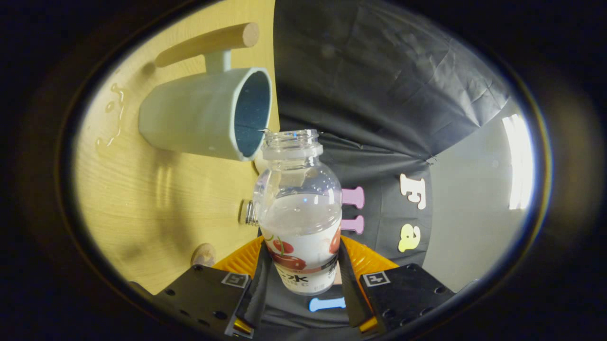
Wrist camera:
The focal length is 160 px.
Does point (358, 237) appear deeper in the image than the open bottle at (299, 213)?
=> Yes.
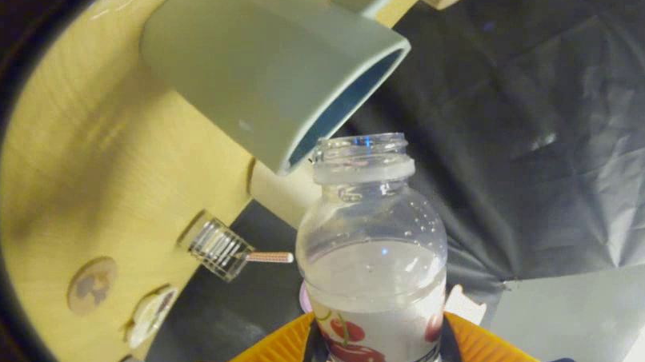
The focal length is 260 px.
Does point (478, 165) appear deeper in the image than point (340, 256)?
=> Yes.
